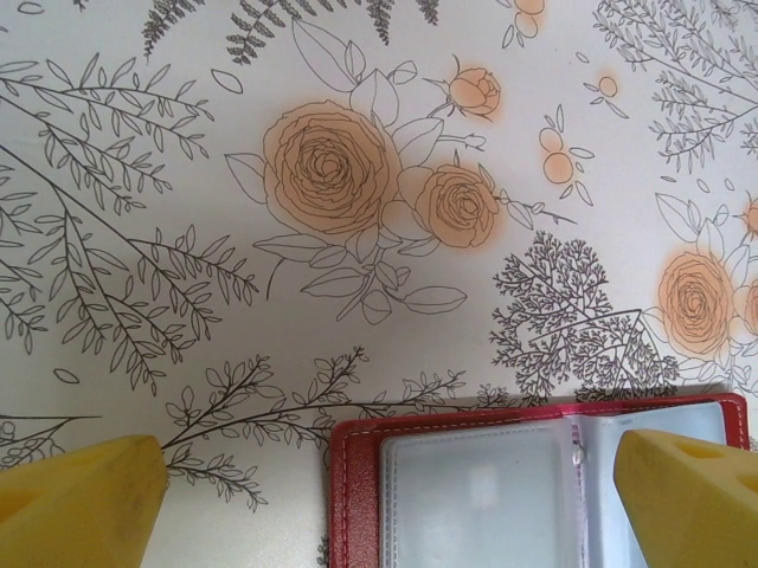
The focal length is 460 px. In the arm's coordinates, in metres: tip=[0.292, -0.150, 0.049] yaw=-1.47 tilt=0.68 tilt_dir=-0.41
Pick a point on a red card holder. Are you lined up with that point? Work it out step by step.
Red card holder: at (357, 438)
Spot straight below the gripper: (349, 429)
Gap right in the picture ≈ 0.003 m
Gap up in the picture ≈ -0.003 m
Picture right, in the arm's axes = (cos(yaw), sin(yaw)) = (cos(-1.47), sin(-1.47)) = (0.101, -0.995)
Picture up, in the arm's axes = (-sin(yaw), cos(yaw)) = (0.995, 0.101)
Move = gap right × picture right + gap up × picture up = 0.003 × (0.101, -0.995) + (-0.003) × (0.995, 0.101) = (-0.003, -0.003) m
Goal = tip + move = (0.292, -0.150) + (-0.003, -0.003) = (0.289, -0.153) m
Distance to move = √((-0.003)² + (-0.003)²) = 0.004 m
Lined up (within 0.02 m)? 0.004 < 0.02, so yes
